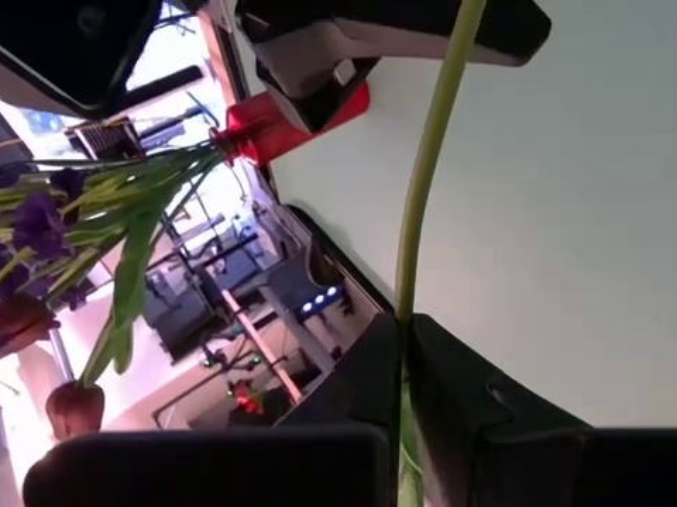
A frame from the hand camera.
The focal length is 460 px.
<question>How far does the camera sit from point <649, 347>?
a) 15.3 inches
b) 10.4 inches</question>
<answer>b</answer>
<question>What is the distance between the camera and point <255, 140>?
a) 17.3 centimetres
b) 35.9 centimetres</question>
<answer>b</answer>
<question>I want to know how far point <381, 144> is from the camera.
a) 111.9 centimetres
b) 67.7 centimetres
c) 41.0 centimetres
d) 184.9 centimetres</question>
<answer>c</answer>
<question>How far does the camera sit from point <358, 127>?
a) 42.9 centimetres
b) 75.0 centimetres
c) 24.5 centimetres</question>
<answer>a</answer>
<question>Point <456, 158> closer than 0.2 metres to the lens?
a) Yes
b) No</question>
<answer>b</answer>
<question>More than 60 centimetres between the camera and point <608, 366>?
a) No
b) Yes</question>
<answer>a</answer>
